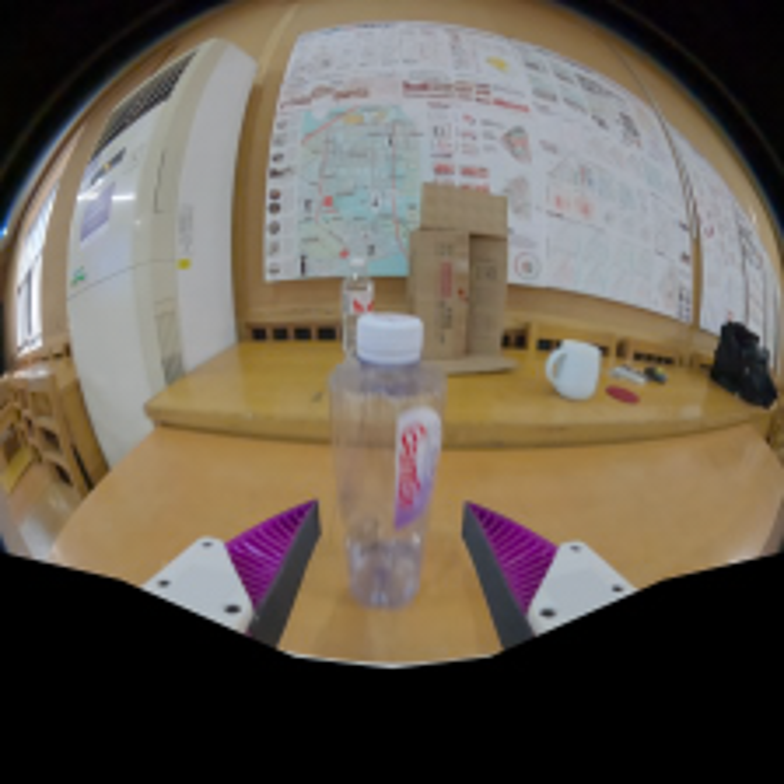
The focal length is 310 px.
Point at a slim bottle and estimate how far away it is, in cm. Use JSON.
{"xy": [386, 407], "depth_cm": 13.6}
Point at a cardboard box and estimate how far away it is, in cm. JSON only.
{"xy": [460, 246], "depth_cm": 59.3}
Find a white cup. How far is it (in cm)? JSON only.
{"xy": [572, 369], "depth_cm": 48.8}
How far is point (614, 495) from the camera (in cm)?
32.5
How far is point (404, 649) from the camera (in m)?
0.18
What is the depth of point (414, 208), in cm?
74.4
